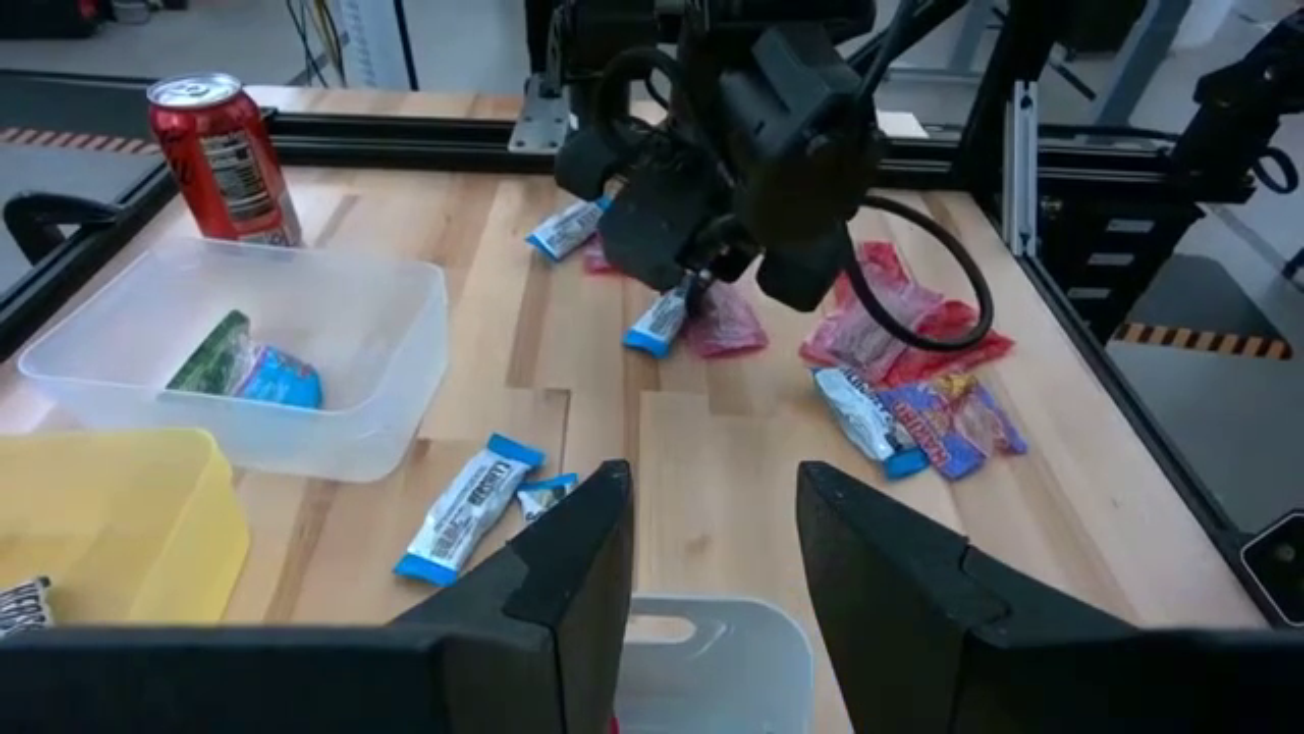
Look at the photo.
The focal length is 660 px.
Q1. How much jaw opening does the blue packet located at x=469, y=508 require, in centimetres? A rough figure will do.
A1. 3

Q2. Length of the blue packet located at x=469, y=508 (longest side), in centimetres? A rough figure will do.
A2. 9

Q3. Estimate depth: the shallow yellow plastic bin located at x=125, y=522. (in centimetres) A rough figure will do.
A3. 33

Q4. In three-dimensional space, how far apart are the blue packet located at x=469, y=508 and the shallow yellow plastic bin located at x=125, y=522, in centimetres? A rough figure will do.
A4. 17

